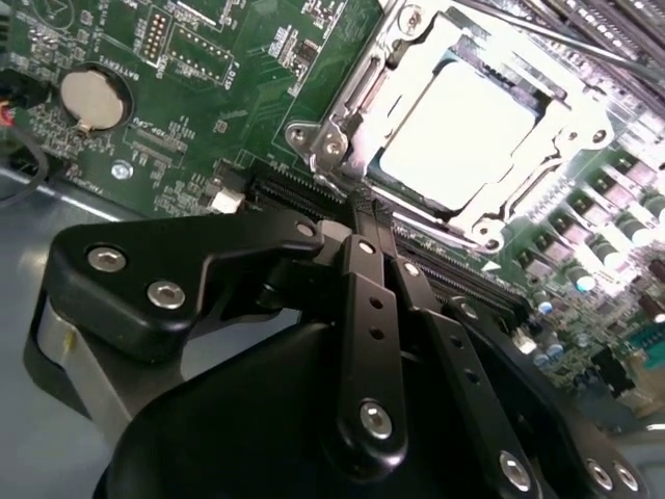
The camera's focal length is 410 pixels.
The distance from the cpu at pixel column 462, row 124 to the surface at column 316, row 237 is 2.6 in.
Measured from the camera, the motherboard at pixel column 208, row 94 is 5.6 in away.
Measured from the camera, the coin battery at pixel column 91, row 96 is 5.4 in away.
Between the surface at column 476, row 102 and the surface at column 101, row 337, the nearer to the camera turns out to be the surface at column 101, row 337.
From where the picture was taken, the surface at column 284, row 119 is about 5.8 in away.
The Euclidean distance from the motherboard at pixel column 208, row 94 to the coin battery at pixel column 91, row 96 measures 1.5 in.
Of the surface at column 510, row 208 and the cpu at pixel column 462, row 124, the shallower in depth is the cpu at pixel column 462, row 124.
